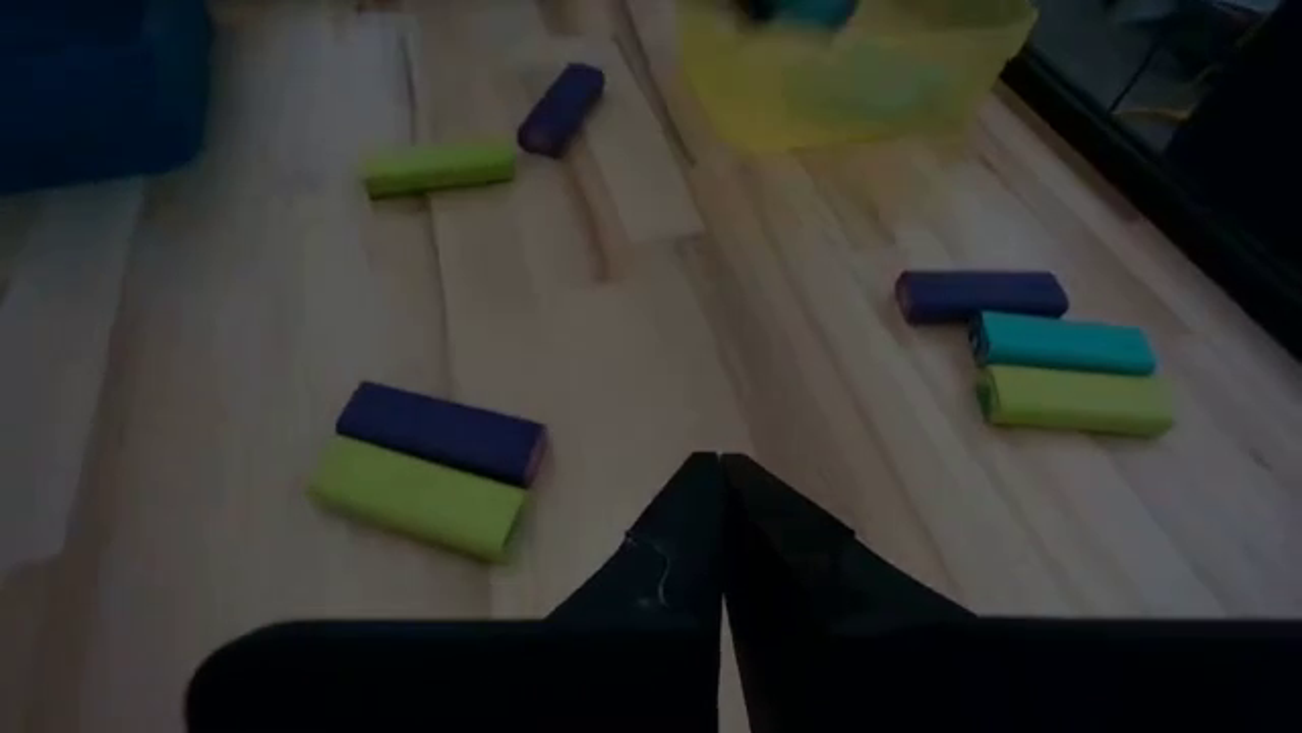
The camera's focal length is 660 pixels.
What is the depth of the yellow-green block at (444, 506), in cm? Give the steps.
Physical size ≈ 7.3 cm
Opposite edges: (320, 466), (512, 528)
Apparent size = sqrt((512 - 320)^2 + (528 - 466)^2) = 202 px
Distance from the camera = focal length * physical size / apparent size = 660 * 7.3 / 202 = 23.9 cm
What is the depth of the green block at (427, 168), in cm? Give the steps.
Physical size ≈ 7.6 cm
Opposite edges: (364, 177), (516, 157)
Apparent size = sqrt((516 - 364)^2 + (177 - 157)^2) = 153 px
Distance from the camera = focal length * physical size / apparent size = 660 * 7.6 / 153 = 32.8 cm
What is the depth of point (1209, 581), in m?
0.24
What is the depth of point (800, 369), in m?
0.29
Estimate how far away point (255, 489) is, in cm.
24.2
